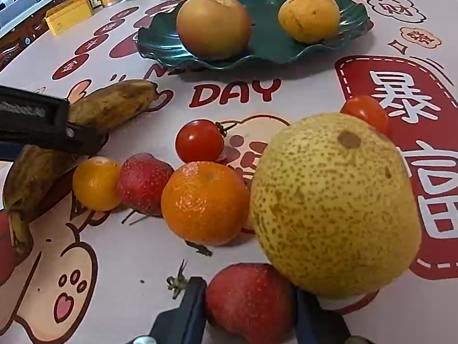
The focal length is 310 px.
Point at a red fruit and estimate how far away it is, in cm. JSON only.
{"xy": [250, 303], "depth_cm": 9.9}
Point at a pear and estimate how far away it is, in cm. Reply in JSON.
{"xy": [333, 207], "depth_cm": 7.7}
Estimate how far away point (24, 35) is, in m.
1.096
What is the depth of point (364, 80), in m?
0.216
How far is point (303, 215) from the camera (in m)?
0.080
